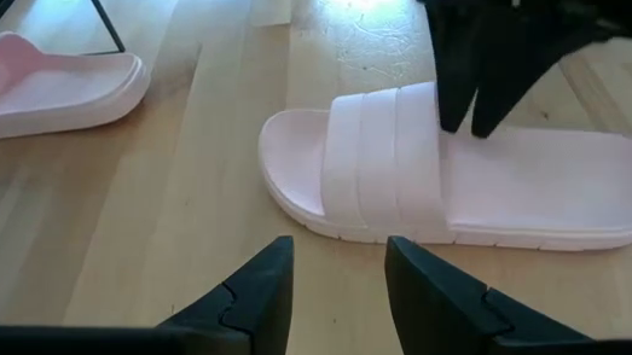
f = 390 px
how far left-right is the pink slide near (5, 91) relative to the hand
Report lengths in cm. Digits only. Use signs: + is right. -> -30.2
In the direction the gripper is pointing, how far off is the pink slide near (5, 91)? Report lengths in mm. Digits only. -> 298
